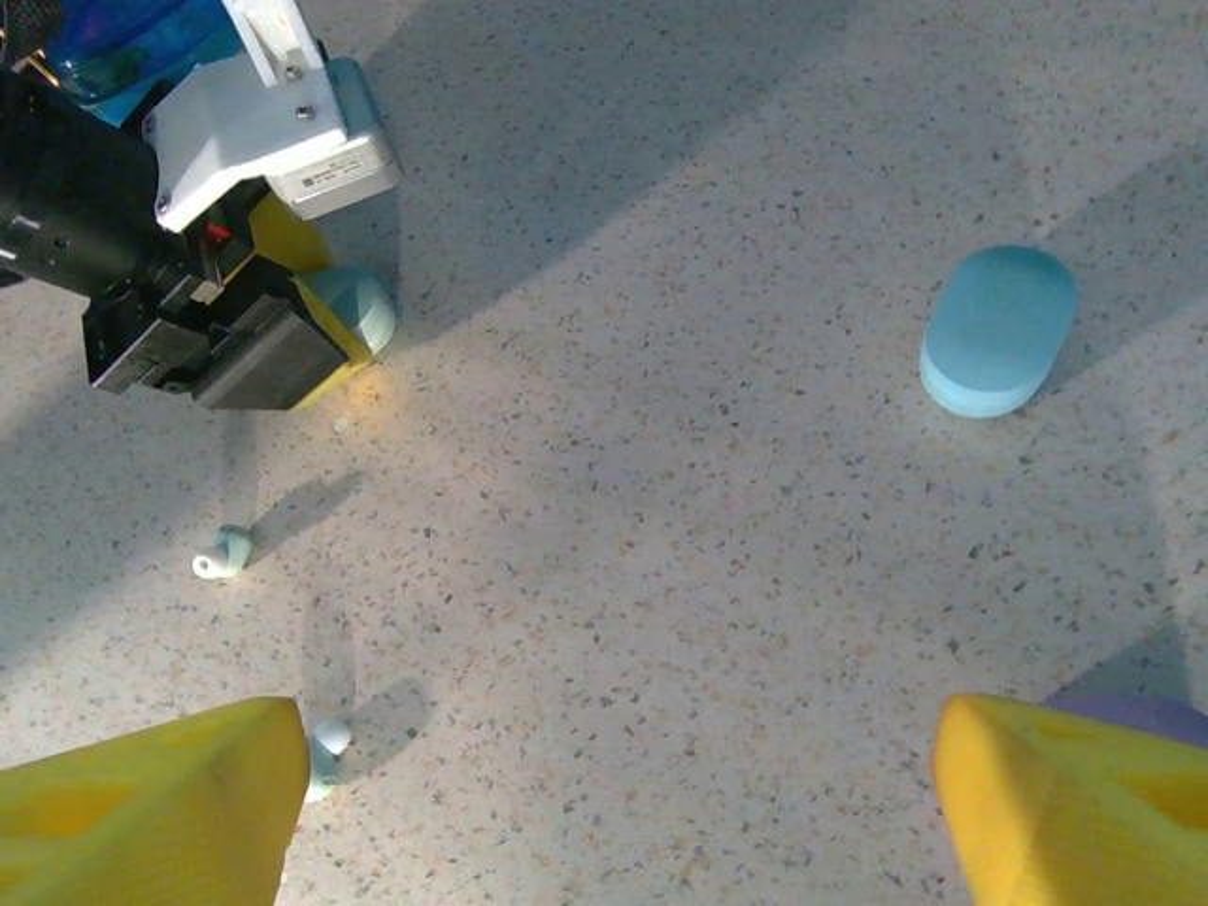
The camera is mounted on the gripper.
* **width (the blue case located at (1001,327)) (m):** 0.040
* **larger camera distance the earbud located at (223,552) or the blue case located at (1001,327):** earbud
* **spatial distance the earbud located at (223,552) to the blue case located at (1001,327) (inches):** 11.7
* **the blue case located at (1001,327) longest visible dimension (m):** 0.062
